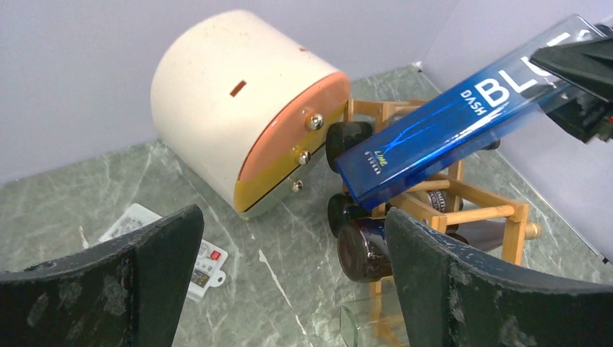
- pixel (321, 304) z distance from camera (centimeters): 47.4
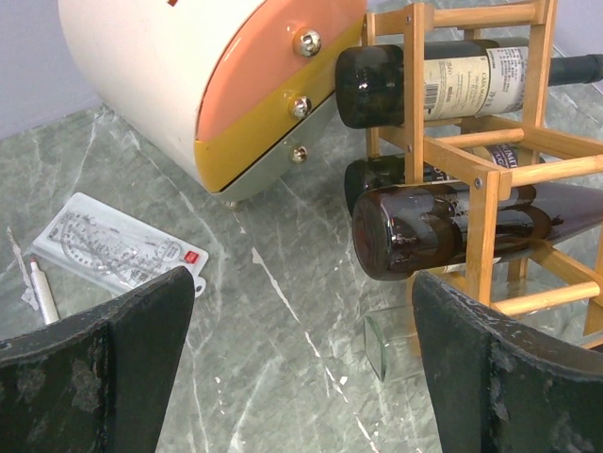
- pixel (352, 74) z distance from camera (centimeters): 36.2
